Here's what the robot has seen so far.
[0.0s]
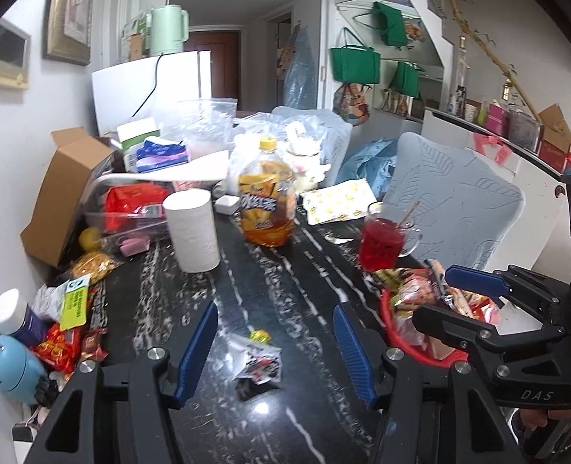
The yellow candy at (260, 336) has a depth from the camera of 11.2 inches.
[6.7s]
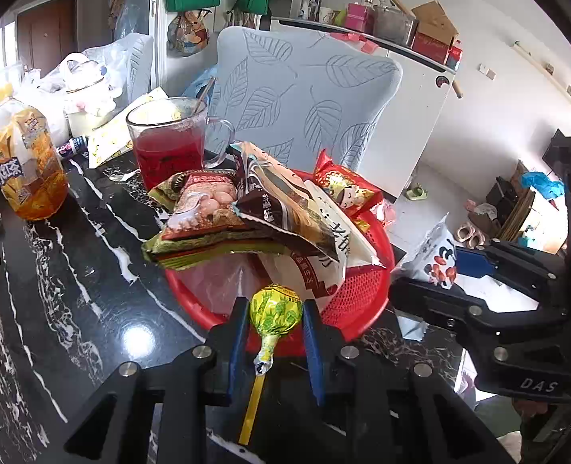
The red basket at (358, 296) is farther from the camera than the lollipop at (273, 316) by 2.5 inches.
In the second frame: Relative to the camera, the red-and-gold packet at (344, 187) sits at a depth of 7.7 inches.
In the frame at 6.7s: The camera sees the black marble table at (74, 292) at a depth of 6.6 inches.
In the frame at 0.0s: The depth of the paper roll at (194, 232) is 14.1 inches.
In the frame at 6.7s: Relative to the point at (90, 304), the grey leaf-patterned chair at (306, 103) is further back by 12.1 inches.
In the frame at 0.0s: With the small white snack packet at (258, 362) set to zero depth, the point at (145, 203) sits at 8.1 inches.
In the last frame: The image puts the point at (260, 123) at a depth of 20.4 inches.
